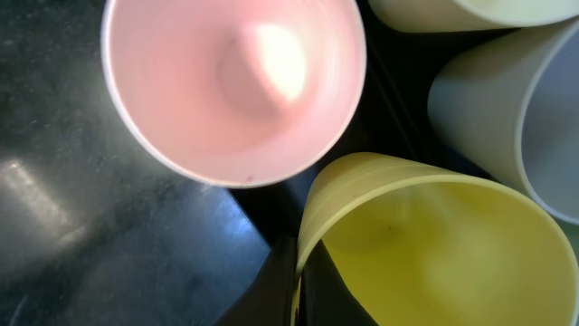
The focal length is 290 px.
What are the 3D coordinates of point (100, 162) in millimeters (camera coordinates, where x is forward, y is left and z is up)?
(176, 110, 1)

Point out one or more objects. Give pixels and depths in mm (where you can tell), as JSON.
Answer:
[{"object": "pink cup", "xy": [234, 86], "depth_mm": 148}, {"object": "tilted yellow cup", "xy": [434, 244]}]

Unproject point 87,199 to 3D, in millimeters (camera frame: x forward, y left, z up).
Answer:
(181, 122, -22)

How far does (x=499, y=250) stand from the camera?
9.6cm

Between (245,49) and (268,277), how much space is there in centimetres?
11.4

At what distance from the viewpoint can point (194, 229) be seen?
7.45 inches

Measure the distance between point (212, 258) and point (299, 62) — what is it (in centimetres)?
13.5

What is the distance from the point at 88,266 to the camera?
0.628ft

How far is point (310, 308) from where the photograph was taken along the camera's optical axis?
0.06 meters

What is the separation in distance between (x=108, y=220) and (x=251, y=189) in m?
0.09

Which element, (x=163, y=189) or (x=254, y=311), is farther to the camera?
(x=163, y=189)

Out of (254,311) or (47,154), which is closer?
(254,311)

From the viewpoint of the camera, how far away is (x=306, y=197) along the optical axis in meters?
0.19

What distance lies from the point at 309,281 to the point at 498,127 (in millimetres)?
99

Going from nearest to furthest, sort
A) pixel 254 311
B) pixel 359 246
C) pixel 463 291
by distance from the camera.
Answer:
pixel 254 311
pixel 463 291
pixel 359 246

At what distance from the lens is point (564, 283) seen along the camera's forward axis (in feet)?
0.26

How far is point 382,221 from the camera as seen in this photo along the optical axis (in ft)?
0.53

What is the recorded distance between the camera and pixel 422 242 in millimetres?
135
